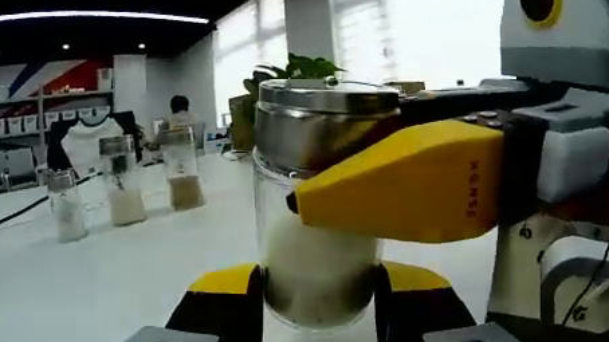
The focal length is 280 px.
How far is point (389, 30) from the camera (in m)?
2.37
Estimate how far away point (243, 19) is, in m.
3.63
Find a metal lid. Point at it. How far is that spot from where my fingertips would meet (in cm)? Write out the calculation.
Where the fingertips would meet: pixel (315, 250), depth ≈ 12.4 cm
Metal lid: pixel (319, 95), depth ≈ 7.2 cm
Ahead = object depth - fingertip depth = 7.2 - 12.4 = -5.2 cm
Right of the fingertips ≈ 0.2 cm
Down from the fingertips ≈ -6.2 cm
Total distance = sqrt(ahead^2 + right^2 + down^2) = sqrt((-5.2)^2 + 0.2^2 + (-6.2)^2) = 8.1 cm
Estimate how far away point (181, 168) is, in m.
0.38
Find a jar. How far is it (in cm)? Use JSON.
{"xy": [120, 171], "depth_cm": 29.7}
